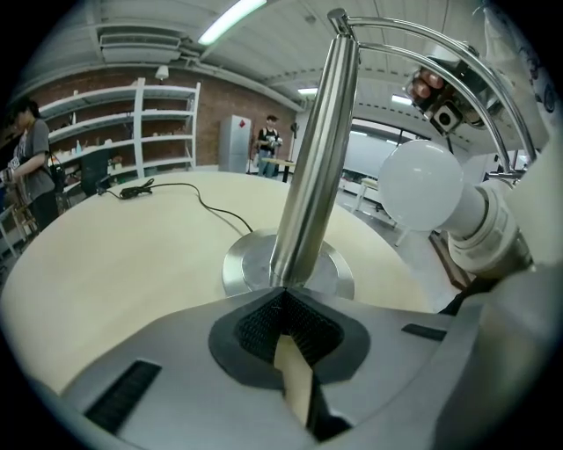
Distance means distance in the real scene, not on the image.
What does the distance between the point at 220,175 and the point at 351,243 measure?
581 millimetres

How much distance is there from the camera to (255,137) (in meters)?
3.563

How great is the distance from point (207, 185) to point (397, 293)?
1.777ft

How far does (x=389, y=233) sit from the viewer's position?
2.063 m

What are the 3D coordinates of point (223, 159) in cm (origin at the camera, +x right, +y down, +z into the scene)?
(-149.8, -153.6, 286.3)

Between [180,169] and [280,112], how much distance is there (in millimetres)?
3622

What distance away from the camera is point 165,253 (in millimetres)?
142

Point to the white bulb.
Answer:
(420,185)

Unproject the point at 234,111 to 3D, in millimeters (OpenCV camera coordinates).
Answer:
(-1285, -2851, 2664)

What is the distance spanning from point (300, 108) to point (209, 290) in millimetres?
5589

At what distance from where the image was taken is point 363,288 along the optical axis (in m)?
0.151

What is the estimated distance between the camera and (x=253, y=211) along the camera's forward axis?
0.957ft

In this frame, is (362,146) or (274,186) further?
(362,146)

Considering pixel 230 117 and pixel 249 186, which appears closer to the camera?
pixel 249 186

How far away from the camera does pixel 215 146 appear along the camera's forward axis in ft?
9.193

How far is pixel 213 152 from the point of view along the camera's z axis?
284.5cm

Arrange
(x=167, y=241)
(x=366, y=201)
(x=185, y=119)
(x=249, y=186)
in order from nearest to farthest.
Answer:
(x=167, y=241), (x=249, y=186), (x=185, y=119), (x=366, y=201)

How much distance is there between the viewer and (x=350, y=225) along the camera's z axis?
1.001 ft
